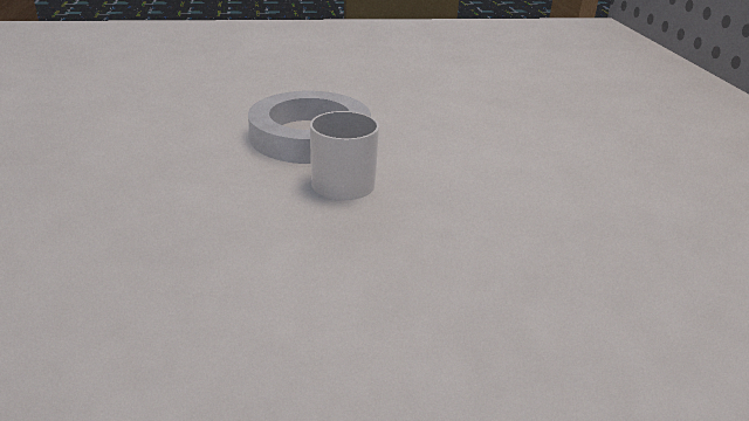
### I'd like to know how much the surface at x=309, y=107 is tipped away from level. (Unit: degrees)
90

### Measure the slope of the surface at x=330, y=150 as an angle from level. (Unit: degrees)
90

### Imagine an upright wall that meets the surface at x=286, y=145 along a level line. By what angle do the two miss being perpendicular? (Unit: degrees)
90

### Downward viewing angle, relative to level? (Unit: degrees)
32

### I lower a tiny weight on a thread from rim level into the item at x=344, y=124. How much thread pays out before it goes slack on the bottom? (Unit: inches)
1.9

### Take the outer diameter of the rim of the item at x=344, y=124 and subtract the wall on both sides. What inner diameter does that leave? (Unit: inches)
2.0

